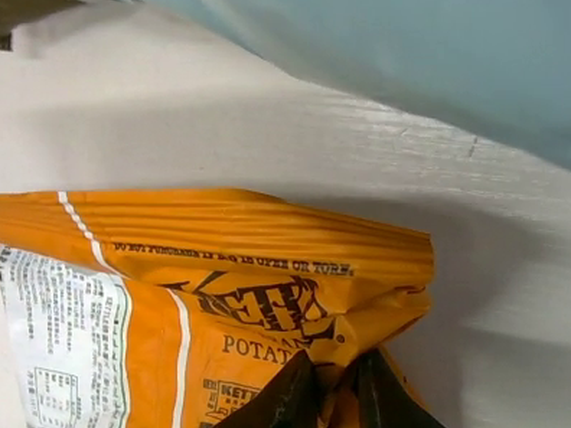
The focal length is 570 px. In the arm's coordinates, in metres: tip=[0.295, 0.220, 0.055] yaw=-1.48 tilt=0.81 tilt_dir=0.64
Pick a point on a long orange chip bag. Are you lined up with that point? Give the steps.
Long orange chip bag: at (159, 304)
Going straight down, the gripper lands at: (338, 361)
Error right in the image: about -0.064 m
Error up in the image: about 0.009 m
Image right, in the arm's axes = (cos(yaw), sin(yaw)) = (cos(-1.48), sin(-1.48)) = (0.091, -0.996)
Image up, in the arm's axes = (-sin(yaw), cos(yaw)) = (0.996, 0.091)
Move = error right * image right + error up * image up = -0.064 * (0.091, -0.996) + 0.009 * (0.996, 0.091) = (0.003, 0.065) m
New position = tip + move = (0.295, 0.220) + (0.003, 0.065) = (0.298, 0.285) m
Length of the move = sqrt(0.003^2 + 0.065^2) = 0.065 m
Lined up (within 0.02 m)? 0.065 >= 0.02, so no
